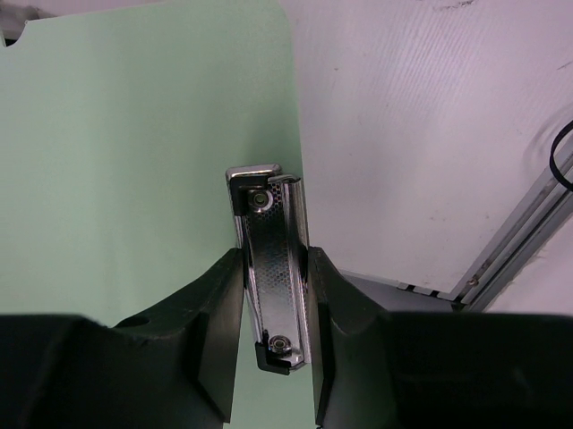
<question>Which is the more faraway one, pixel x=144, y=149 or pixel x=422, y=115?</question>
<answer>pixel x=422, y=115</answer>
<question>How far does the camera sit from pixel x=353, y=118?</question>
<answer>28.2 cm</answer>
<question>Give me the range from the camera to the light green clipboard at x=134, y=161.</question>
<answer>14.6 cm</answer>
<question>Along the optical axis, what's the offset from pixel x=277, y=277 to pixel x=328, y=95?</question>
<answer>12.7 cm</answer>
<question>Give the depth of pixel x=151, y=99 relative to the camera.</question>
<answer>13.5 cm</answer>
